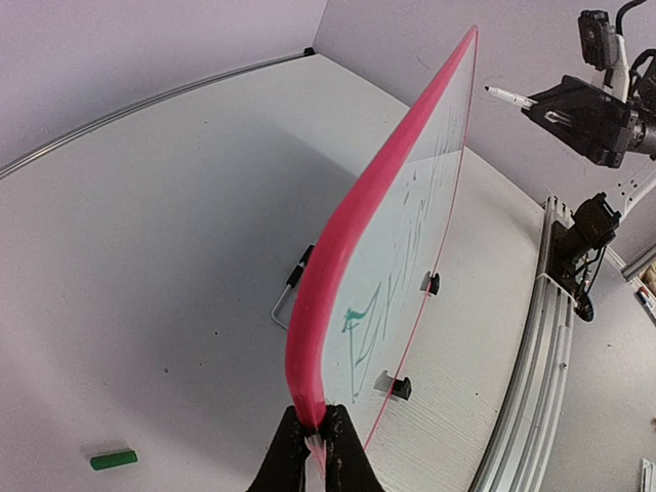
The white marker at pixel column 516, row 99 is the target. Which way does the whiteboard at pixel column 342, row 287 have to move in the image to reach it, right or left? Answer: right
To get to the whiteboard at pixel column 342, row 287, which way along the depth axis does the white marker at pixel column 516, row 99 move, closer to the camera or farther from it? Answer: closer
